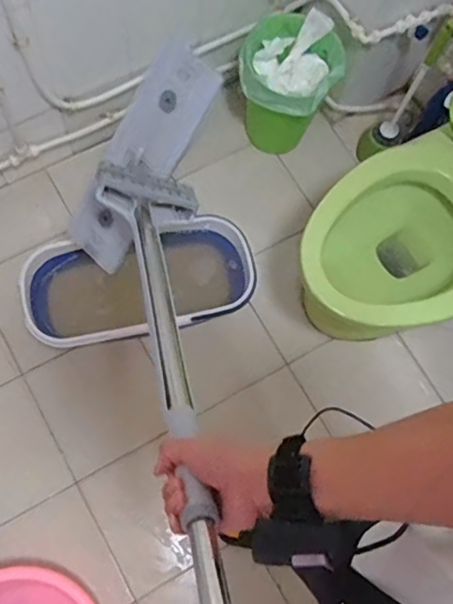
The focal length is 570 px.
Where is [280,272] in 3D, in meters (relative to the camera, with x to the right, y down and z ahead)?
(0.142, -0.076, 1.546)

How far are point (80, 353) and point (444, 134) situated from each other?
970 millimetres

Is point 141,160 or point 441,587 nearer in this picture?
point 441,587

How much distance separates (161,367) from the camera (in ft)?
2.22

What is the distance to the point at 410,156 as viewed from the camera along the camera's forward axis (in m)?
1.30

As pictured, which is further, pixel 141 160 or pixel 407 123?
pixel 407 123

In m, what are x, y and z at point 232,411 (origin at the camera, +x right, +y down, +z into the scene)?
(0.013, 0.282, 1.450)

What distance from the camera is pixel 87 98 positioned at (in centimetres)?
147.7

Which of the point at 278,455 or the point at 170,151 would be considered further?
the point at 170,151

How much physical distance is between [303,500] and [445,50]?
4.646 ft

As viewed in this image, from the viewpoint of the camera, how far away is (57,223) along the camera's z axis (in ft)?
5.37

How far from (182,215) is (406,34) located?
0.87 meters

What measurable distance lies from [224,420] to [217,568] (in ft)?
3.15

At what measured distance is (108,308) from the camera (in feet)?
4.62

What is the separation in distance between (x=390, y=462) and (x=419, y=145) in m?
0.98

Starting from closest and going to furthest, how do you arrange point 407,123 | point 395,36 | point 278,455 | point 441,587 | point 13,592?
point 441,587
point 278,455
point 13,592
point 395,36
point 407,123

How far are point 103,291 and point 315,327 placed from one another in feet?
1.86

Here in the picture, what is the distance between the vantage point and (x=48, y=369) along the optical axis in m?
1.40

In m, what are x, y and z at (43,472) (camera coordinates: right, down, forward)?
(-0.452, 0.420, 1.361)

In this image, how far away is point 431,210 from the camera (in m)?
1.34

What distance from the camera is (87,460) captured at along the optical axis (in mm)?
1363

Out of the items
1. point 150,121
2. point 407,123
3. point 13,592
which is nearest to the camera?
point 150,121

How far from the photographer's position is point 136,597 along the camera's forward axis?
4.205 feet
